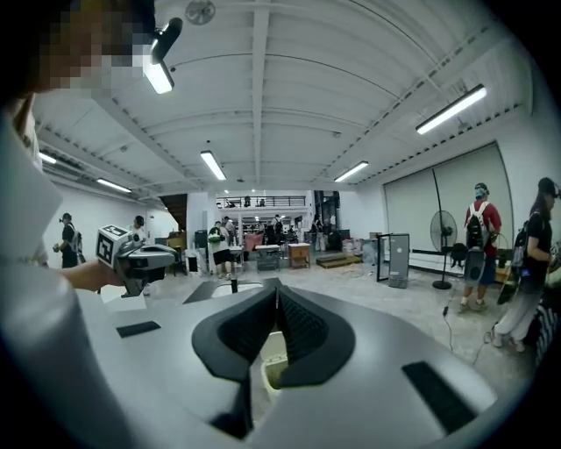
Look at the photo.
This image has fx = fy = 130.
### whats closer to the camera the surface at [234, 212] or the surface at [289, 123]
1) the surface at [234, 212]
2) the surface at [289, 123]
2

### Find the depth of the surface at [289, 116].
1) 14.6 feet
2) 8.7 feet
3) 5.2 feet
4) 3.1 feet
3

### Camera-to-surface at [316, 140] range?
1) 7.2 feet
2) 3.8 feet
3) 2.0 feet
1

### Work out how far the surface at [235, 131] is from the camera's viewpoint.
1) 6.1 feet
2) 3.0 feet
1

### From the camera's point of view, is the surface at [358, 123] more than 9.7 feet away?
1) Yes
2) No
2

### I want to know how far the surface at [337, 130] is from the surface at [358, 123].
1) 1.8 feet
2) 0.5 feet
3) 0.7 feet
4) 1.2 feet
4

